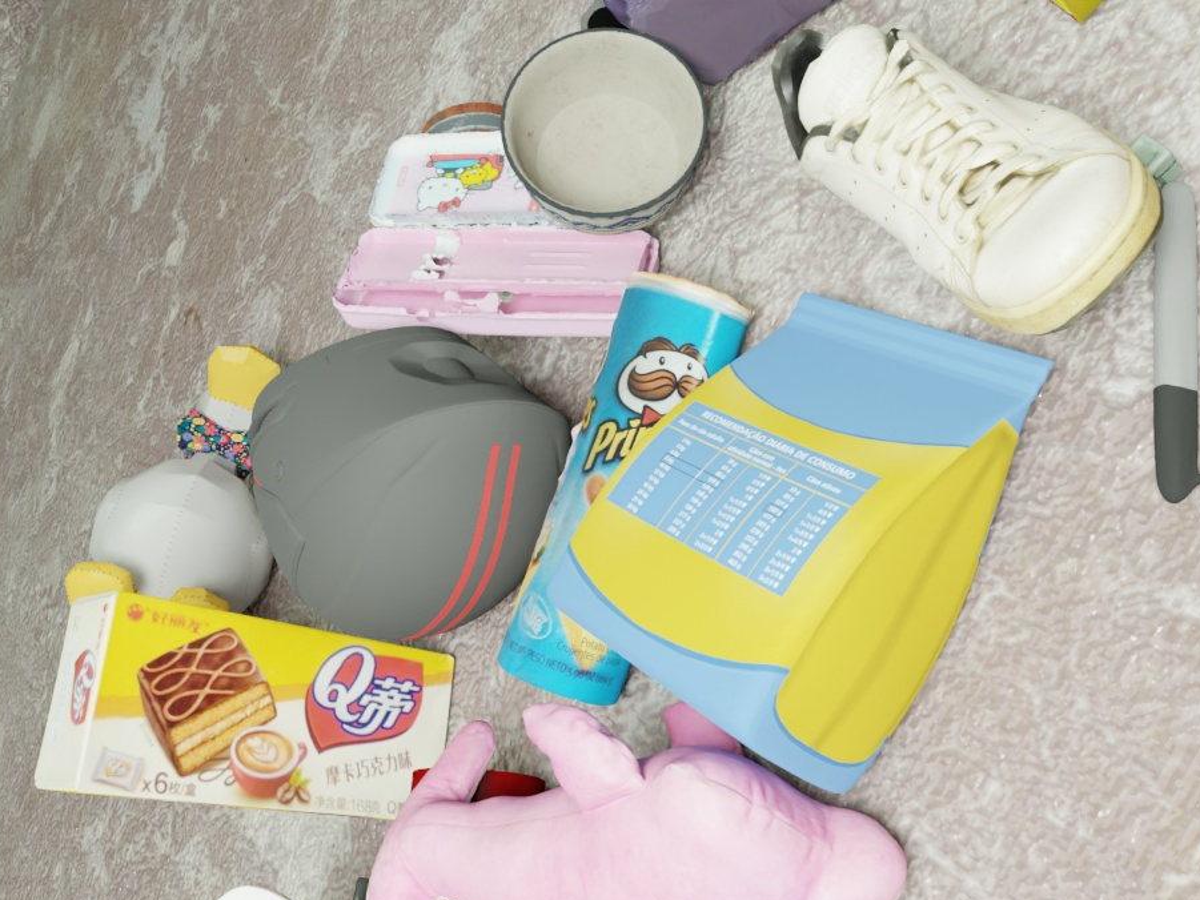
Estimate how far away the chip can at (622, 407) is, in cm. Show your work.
Edges: (694, 283), (551, 694)
Actual size across the line of sight ≈ 23.8 cm
Size in pixels = √((694 − 551)² + (694 − 283)²) = 435 px
Focal length ≈ 1220 px
Depth = focal length × actual size ÷ size in pixels = 1220 × 23.8 ÷ 435 = 66.7 cm
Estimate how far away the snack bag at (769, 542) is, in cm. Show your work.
Edges: (982, 341), (749, 750)
Actual size across the line of sight ≈ 21.8 cm
Size in pixels = √((982 − 749)² + (750 − 341)²) = 471 px
Depth = focal length × actual size ÷ size in pixels = 1220 × 21.8 ÷ 471 = 56.5 cm
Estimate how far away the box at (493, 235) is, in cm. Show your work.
Edges: (353, 249), (658, 266)
Actual size across the line of sight ≈ 19.2 cm
Size in pixels = √((658 − 353)² + (266 − 249)²) = 305 px
Depth = focal length × actual size ÷ size in pixels = 1220 × 19.2 ÷ 305 = 76.8 cm
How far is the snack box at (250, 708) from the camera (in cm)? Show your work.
Edges: (55, 687), (448, 734)
Actual size across the line of sight ≈ 23.8 cm
Size in pixels = √((448 − 55)² + (734 − 687)²) = 396 px
Depth = focal length × actual size ÷ size in pixels = 1220 × 23.8 ÷ 396 = 73.3 cm
